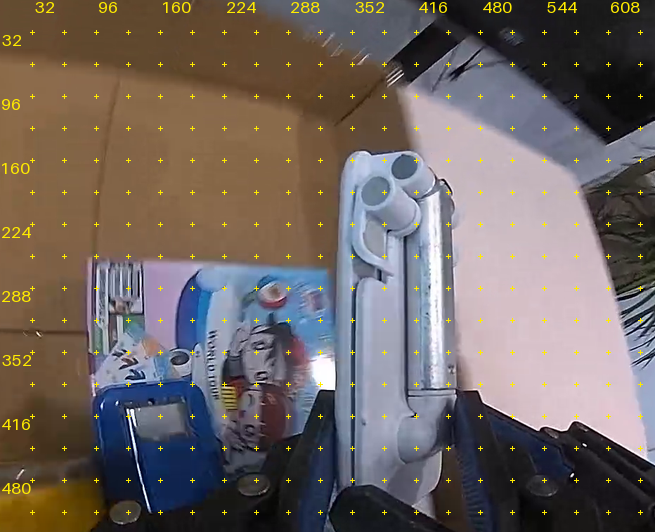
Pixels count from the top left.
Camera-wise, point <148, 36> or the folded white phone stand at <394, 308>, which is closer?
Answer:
the folded white phone stand at <394, 308>
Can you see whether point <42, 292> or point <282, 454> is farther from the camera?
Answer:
point <42, 292>
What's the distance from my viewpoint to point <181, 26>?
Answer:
222 mm
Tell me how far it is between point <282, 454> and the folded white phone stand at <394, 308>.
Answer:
50 mm
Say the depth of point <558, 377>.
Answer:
441 mm
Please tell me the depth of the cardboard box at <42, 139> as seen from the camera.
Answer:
210 mm
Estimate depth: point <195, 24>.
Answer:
224 mm
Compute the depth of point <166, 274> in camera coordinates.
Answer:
218 mm
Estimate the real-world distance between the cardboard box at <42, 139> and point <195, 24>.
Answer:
113 mm
